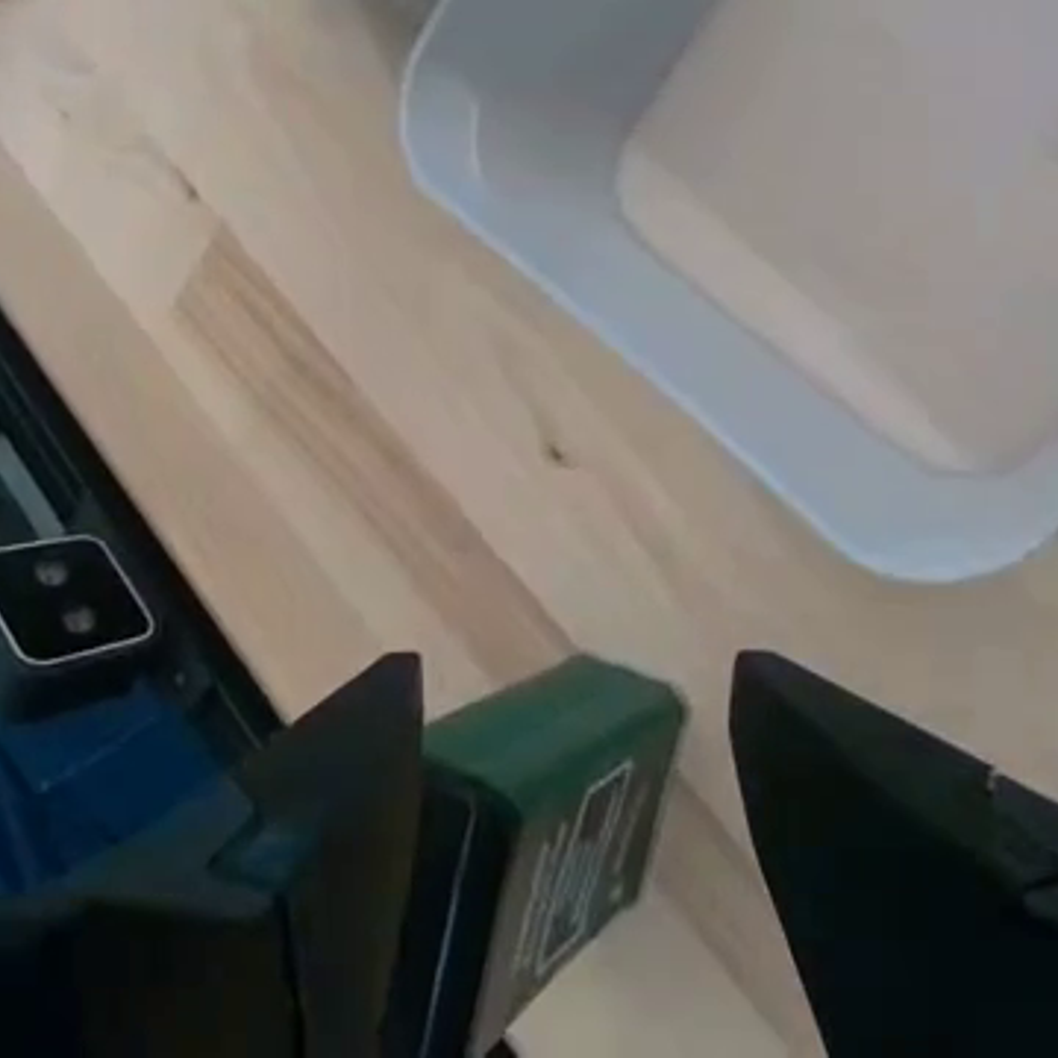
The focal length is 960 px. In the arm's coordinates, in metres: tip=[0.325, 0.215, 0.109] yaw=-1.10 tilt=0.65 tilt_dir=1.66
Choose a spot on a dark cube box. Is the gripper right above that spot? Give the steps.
Dark cube box: at (551, 824)
Spot straight below the gripper: (853, 565)
Gap right in the picture ≈ -0.032 m
Gap up in the picture ≈ -0.040 m
Picture right, in the arm's axes = (cos(yaw), sin(yaw)) = (cos(-1.10), sin(-1.10)) = (0.454, -0.891)
Picture up, in the arm's axes = (-sin(yaw), cos(yaw)) = (0.891, 0.454)
Move = gap right · picture right + gap up · picture up = -0.032 · (0.454, -0.891) + (-0.040) · (0.891, 0.454) = (-0.050, 0.010) m
New position = tip + move = (0.325, 0.215) + (-0.050, 0.010) = (0.275, 0.225) m
Length of the move = √((-0.050)² + 0.010²) = 0.051 m
Lined up (within 0.02 m)? 0.051 ≥ 0.02, so no
